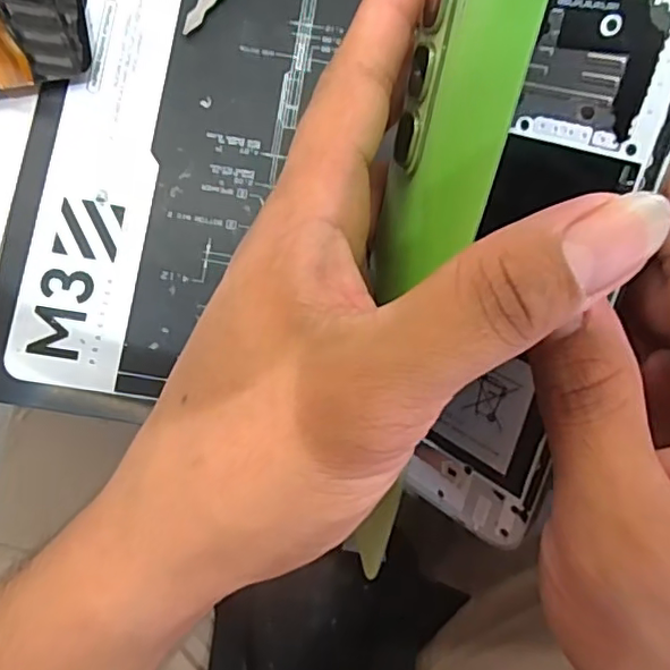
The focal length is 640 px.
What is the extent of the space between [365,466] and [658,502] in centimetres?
6.7

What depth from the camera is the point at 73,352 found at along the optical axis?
237 mm

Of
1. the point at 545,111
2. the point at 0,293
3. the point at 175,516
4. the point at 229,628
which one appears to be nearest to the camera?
the point at 175,516

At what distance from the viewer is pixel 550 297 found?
0.417ft

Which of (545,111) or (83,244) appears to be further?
(83,244)

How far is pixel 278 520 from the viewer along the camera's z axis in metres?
0.135

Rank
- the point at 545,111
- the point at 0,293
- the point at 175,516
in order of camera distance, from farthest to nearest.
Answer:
the point at 0,293 → the point at 545,111 → the point at 175,516

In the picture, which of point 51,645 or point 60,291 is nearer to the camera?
point 51,645

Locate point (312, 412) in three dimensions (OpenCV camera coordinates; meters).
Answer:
(-0.005, 0.015, 0.128)

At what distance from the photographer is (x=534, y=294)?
0.126m

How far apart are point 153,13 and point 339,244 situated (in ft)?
0.566

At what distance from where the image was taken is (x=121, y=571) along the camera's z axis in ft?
0.483

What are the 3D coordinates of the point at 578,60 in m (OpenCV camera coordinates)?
(0.059, -0.067, 0.159)

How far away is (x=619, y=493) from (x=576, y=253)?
5.5 cm

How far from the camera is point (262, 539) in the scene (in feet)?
0.452

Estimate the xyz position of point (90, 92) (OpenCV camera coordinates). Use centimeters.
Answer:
(-10.0, -9.9, 25.0)

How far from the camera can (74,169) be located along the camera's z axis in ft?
0.803

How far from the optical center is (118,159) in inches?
9.76

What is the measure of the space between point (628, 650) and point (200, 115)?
0.738ft

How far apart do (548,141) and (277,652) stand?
47.3cm

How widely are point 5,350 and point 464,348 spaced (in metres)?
0.184

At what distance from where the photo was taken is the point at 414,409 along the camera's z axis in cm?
12.8

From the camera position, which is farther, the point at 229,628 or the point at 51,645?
the point at 229,628
